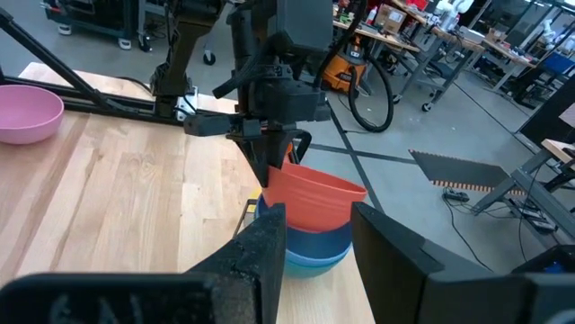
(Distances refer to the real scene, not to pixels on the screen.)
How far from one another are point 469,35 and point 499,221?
6.961ft

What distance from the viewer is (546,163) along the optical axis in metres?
2.32

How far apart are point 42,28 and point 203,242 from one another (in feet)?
9.12

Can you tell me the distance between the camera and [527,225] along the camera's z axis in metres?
2.32

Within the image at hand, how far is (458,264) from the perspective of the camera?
0.06 metres

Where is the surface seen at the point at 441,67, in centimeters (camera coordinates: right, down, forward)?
(220.1, -139.5, 416.3)

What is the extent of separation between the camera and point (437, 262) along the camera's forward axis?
6.2 cm

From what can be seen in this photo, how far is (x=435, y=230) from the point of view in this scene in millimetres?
2222

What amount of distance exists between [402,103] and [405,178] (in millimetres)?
1668

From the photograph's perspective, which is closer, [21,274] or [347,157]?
[21,274]

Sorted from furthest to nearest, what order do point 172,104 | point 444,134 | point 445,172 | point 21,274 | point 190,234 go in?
point 444,134 → point 445,172 → point 172,104 → point 190,234 → point 21,274

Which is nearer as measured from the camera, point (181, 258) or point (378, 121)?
point (181, 258)

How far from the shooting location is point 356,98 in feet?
11.33

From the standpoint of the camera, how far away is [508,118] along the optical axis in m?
4.96

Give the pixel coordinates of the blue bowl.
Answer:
(310,242)

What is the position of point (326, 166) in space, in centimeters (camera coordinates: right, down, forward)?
(30.1, 1.7, 233.4)

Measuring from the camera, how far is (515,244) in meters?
2.44

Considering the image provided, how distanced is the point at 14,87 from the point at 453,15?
147.19 inches
